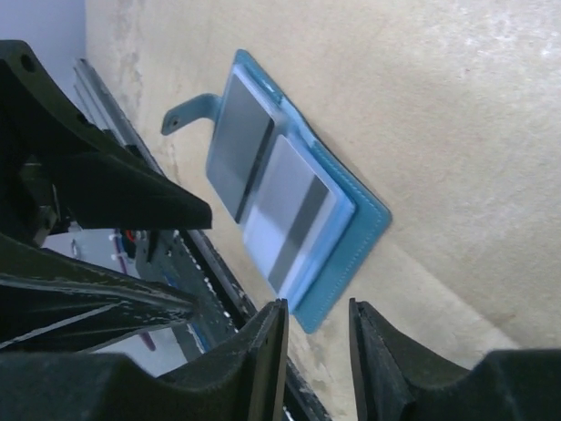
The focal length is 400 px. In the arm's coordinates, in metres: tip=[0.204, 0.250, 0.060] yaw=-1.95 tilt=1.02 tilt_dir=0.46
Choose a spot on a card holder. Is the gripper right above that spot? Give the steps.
Card holder: at (312, 220)
Spot straight below the gripper: (407, 287)
Error right in the image ≈ -0.052 m
Error up in the image ≈ 0.028 m
Image right, in the arm's axes = (cos(yaw), sin(yaw)) = (cos(-1.95), sin(-1.95)) = (-0.370, -0.929)
Image up, in the arm's axes = (-sin(yaw), cos(yaw)) = (0.929, -0.370)
Move = error right × image right + error up × image up = -0.052 × (-0.370, -0.929) + 0.028 × (0.929, -0.370) = (0.045, 0.038) m
Target = tip + move = (0.204, 0.250) + (0.045, 0.038) = (0.249, 0.288) m
Distance to move = √(0.045² + 0.038²) = 0.059 m
Lined up (within 0.02 m)? 0.059 ≥ 0.02, so no
